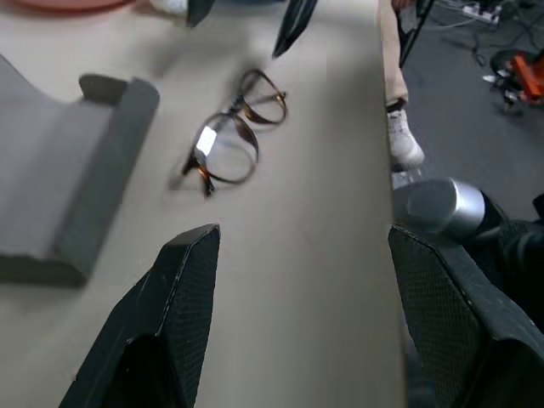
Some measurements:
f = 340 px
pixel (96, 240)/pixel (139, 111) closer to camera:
Pixel (96, 240)
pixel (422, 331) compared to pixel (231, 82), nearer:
Pixel (422, 331)
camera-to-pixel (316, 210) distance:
22.6cm
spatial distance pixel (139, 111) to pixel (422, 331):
22.0cm
